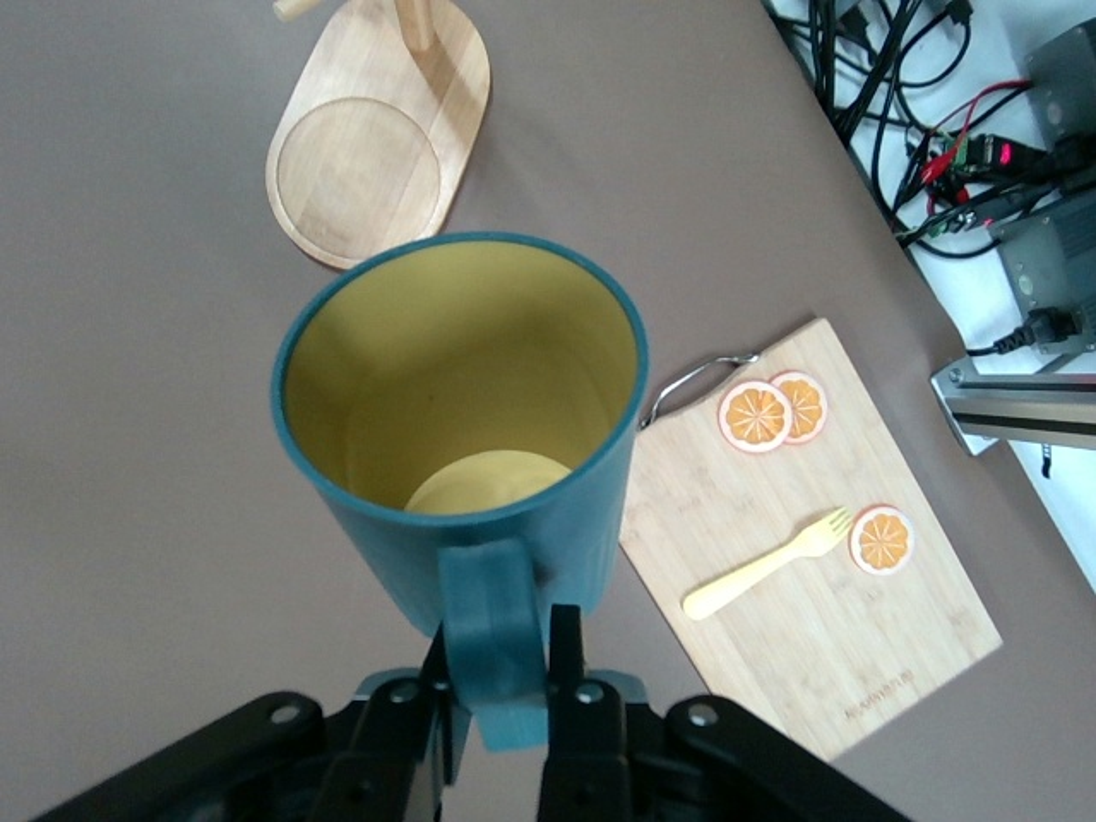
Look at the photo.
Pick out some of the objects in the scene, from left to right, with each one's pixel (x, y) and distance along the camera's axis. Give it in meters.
orange slice: [754, 415]; 0.528 m
orange slice: [807, 398]; 0.535 m
yellow fork: [819, 538]; 0.543 m
wooden cutting board: [826, 651]; 0.556 m
orange slice: [881, 538]; 0.552 m

